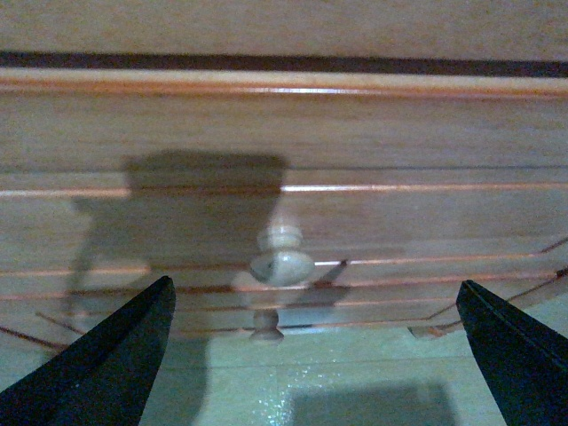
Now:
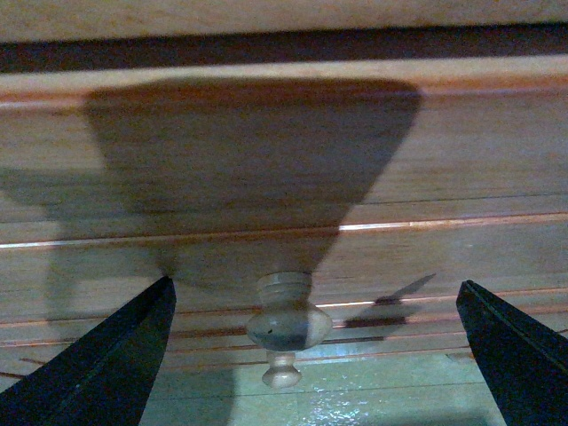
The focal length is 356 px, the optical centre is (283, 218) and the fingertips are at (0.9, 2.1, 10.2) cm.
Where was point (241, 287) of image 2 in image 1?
[240, 239]
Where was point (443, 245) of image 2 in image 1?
[397, 206]
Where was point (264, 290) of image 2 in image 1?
[261, 240]
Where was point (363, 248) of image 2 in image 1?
[338, 205]
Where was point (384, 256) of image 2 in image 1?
[354, 214]
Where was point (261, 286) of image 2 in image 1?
[258, 237]
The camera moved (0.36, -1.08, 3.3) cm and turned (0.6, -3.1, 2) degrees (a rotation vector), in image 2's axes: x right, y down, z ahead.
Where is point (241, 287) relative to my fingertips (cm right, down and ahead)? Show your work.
In image 1: (240, 239)
Lens distortion: small
Without the rotation = (240, 239) rotated by (-0.6, 3.1, -2) degrees = (260, 244)
Parallax in y = 244 - 287 = -43 px
Pixels from centre = 244 - 218 = 26 px
Depth = (focal length · move down - pixels from centre · move ahead) / parallax = (356 · (-1.08) - 26 · 3.3) / (-43) = (-384.48 - 85.8) / (-43) = -470.28 / (-43) = 10.9 cm
Right of the camera = (x - centre x) · depth / focal length = (241 - 283) · 10.9 / 356 = -1.3 cm
Down from the camera = (y - centre y) · depth / focal length = (287 - 218) · 10.9 / 356 = 2.1 cm
From the fingertips = (right, down, depth) - fingertips = (-1.3, 2.1, 10.9) - (0.9, 2.1, 10.2) = (-2.2, 0.0, 0.7) cm
Between the fingers? maybe
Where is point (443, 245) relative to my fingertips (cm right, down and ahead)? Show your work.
In image 1: (397, 206)
Lens distortion: small
Without the rotation = (397, 206) rotated by (-0.6, 3.1, -2) degrees = (418, 205)
Parallax in y = 205 - 245 = -40 px
Pixels from centre = 205 - 218 = -13 px
Depth = (focal length · move down - pixels from centre · move ahead) / parallax = (356 · (-1.08) - (-13) · 3.3) / (-40) = (-384.48 - (-42.9)) / (-40) = -341.58 / (-40) = 8.5 cm
Right of the camera = (x - centre x) · depth / focal length = (443 - 283) · 8.5 / 356 = 3.8 cm
Down from the camera = (y - centre y) · depth / focal length = (245 - 218) · 8.5 / 356 = 0.6 cm
From the fingertips = (right, down, depth) - fingertips = (3.8, 0.6, 8.5) - (0.9, 2.1, 10.2) = (2.9, -1.5, -1.7) cm
Between the fingers? no
